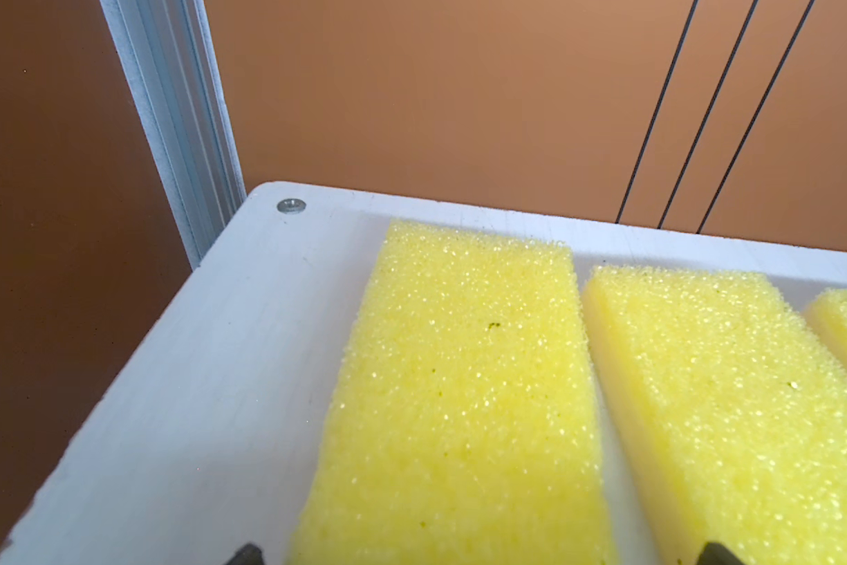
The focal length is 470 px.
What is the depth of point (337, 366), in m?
0.149
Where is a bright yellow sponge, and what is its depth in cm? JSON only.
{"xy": [451, 534], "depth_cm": 9.7}
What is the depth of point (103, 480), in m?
0.115
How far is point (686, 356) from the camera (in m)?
0.141
